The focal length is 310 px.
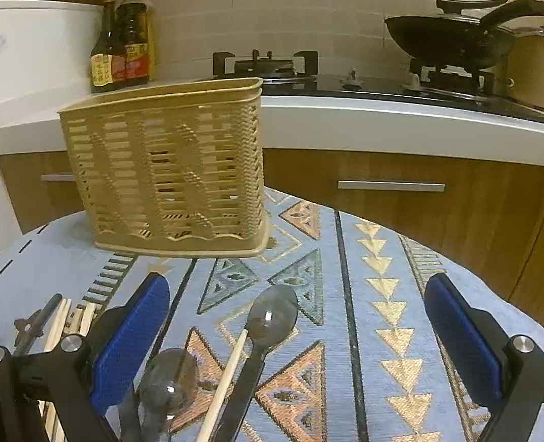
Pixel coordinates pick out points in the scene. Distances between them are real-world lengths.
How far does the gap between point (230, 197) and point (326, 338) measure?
131 mm

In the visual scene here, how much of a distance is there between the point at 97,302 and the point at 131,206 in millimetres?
91

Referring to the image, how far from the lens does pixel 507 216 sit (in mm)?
384

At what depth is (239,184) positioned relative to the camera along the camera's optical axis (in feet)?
0.81

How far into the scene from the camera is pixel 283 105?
34.0 cm

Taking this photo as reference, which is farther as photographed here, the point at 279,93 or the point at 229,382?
the point at 279,93

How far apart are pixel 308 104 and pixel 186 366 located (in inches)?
11.53

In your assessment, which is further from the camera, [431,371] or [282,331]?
[282,331]

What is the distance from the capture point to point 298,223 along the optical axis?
1.061 ft

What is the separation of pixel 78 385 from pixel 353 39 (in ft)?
3.12

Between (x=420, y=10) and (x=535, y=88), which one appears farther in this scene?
(x=420, y=10)

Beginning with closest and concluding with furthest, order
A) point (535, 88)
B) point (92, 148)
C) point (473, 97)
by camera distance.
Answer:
point (92, 148), point (473, 97), point (535, 88)

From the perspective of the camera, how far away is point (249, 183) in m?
0.25

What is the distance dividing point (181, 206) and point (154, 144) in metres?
0.06

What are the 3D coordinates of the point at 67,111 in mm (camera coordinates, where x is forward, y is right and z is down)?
(221, -182, -90)

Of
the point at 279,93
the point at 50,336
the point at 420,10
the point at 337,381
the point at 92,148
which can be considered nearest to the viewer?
the point at 337,381

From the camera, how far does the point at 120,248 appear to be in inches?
11.41

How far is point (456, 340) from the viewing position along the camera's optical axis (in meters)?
0.08

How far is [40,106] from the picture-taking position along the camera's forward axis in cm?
51.9

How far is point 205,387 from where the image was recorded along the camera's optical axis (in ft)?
0.56

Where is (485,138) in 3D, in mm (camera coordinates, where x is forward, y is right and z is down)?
(318, 267, -99)

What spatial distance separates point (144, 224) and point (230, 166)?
10.2cm

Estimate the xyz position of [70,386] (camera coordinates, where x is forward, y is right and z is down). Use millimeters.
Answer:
(54, -47, 39)
